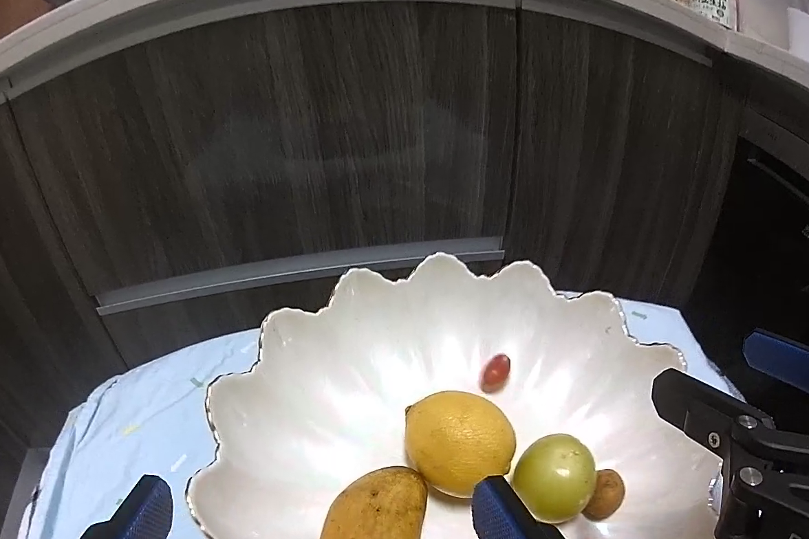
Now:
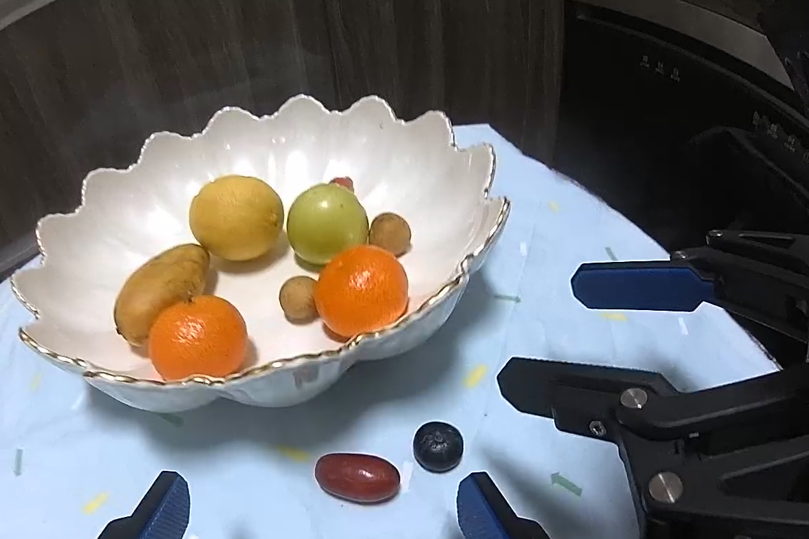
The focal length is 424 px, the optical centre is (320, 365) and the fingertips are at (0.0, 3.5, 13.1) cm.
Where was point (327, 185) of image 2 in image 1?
[568, 446]
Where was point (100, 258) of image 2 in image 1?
[284, 438]
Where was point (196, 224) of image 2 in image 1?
[414, 447]
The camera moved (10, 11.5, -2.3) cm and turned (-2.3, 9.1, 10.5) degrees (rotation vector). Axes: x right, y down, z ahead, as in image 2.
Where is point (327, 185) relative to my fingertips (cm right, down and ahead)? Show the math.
In image 1: (568, 446)
Lens distortion: too large to triangulate
Estimated depth ≈ 22.9 cm
Right of the camera ≈ 0.4 cm
Down from the camera ≈ -10.4 cm
Offset = (right, down, depth) − fingertips = (0.4, -10.4, 22.9) − (0.0, 3.5, 13.1) = (0.4, -13.9, 9.8) cm
Between the fingers? no
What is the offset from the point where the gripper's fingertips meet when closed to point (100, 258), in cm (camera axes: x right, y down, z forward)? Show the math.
In image 1: (284, 438)
Lens distortion: too large to triangulate
Estimated depth ≈ 25.8 cm
Right of the camera ≈ -15.2 cm
Down from the camera ≈ -7.4 cm
Offset = (right, down, depth) − fingertips = (-15.2, -7.4, 25.8) − (0.0, 3.5, 13.1) = (-15.2, -10.9, 12.7) cm
Between the fingers? no
